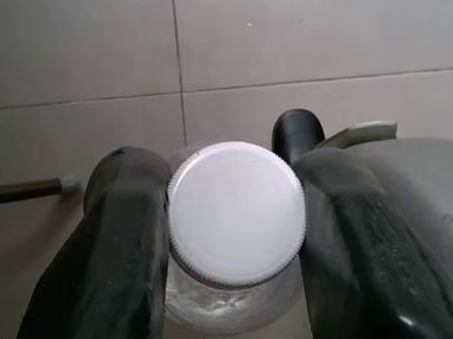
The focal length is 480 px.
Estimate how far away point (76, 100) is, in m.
0.652
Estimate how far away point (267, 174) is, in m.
0.090
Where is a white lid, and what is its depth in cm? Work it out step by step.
Position in the image: (237, 200)
Endpoints: (237, 142), (237, 285)
Span in pixels = 285 − 142 = 143 px
Real span ≈ 2.6 cm
Distance = focal length × real span ÷ span in pixels = 480 × 2.6 ÷ 143 = 8.7 cm
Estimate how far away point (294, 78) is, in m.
0.639
